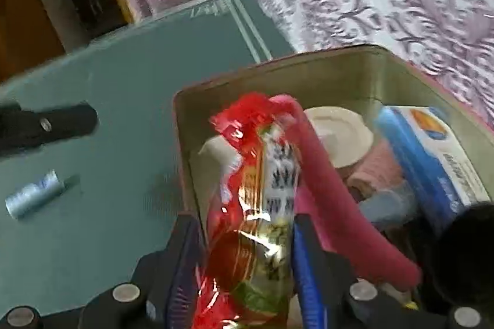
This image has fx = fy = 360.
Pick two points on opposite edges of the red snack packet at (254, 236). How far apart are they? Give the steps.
True size ~ 2.7 cm
Opposite edges: (207, 230), (291, 241)
Apparent size = sqrt((291 - 207)**2 + (241 - 230)**2) = 85 px
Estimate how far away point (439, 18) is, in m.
0.185
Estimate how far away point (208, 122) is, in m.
0.286
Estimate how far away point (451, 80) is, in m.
0.204
